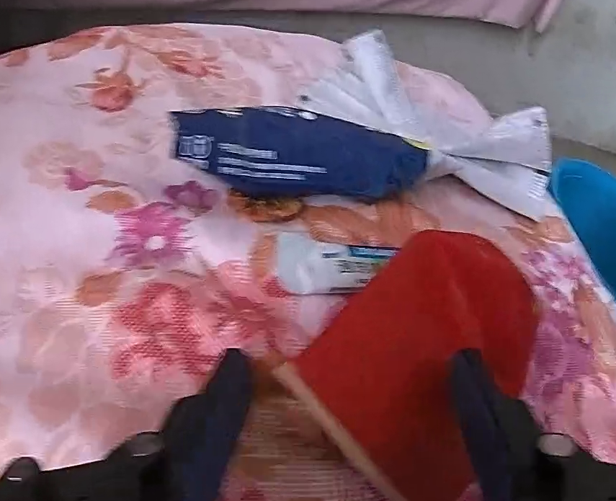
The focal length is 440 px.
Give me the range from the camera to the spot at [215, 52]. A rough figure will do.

27 cm

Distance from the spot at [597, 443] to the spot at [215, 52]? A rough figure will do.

30 cm

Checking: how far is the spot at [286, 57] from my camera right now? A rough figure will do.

29 cm

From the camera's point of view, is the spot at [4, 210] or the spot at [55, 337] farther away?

the spot at [4, 210]

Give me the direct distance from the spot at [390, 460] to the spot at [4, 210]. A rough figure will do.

15 cm

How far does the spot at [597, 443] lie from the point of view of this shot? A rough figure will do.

14 cm

